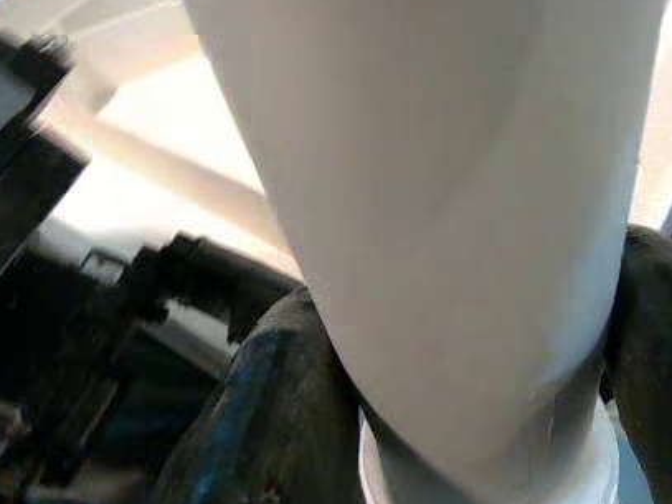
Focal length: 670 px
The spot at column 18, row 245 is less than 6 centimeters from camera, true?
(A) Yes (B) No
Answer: (B) No
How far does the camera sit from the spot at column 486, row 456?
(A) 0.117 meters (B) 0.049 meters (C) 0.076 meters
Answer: (C) 0.076 meters
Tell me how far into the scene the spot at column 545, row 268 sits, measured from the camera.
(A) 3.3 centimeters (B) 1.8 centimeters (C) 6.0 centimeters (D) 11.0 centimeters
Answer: (C) 6.0 centimeters
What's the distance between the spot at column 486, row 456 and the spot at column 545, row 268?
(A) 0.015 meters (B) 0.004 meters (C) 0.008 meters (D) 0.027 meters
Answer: (D) 0.027 meters
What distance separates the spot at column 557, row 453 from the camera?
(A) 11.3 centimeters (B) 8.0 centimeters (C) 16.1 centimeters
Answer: (B) 8.0 centimeters
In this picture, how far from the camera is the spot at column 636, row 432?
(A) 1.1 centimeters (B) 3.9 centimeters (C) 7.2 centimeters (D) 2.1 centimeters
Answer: (C) 7.2 centimeters
